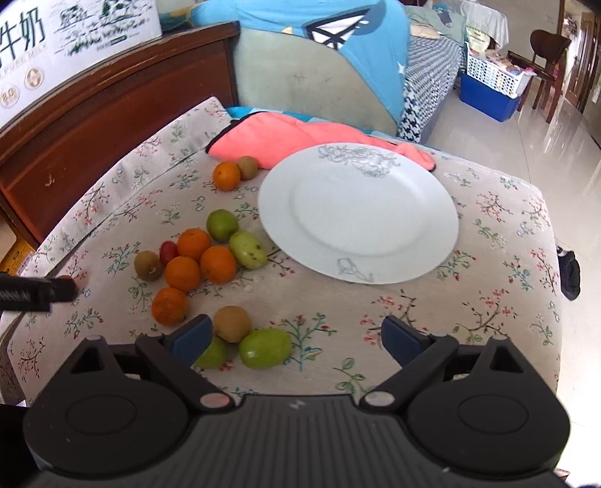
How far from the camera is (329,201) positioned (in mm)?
285

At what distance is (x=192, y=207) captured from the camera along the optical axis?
0.298 metres

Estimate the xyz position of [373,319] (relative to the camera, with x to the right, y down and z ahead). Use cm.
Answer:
(5.9, 5.2, 20.5)

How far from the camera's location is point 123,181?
321 millimetres

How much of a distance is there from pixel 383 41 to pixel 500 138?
4.129 ft

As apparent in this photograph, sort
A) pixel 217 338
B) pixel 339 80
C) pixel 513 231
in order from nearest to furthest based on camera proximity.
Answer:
pixel 217 338, pixel 513 231, pixel 339 80

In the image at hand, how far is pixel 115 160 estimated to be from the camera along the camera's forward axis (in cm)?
32.6

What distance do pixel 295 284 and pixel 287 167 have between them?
5.75 inches

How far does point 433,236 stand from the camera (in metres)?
0.242

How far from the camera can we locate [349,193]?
29.2 centimetres

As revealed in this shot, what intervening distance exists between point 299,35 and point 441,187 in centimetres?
32.4

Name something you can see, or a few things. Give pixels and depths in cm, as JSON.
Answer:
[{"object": "table", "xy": [488, 300], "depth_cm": 20.9}, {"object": "bare plate", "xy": [357, 213], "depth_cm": 27.4}, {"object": "fruits", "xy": [219, 264], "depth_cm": 21.8}]

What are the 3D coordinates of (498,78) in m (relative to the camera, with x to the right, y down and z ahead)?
(1.146, -0.987, 1.036)

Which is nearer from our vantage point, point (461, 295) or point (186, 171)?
point (461, 295)

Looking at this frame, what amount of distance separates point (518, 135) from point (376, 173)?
1551 millimetres

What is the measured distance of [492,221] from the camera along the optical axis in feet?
0.891

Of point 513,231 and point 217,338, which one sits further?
point 513,231

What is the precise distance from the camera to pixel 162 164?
1.171ft
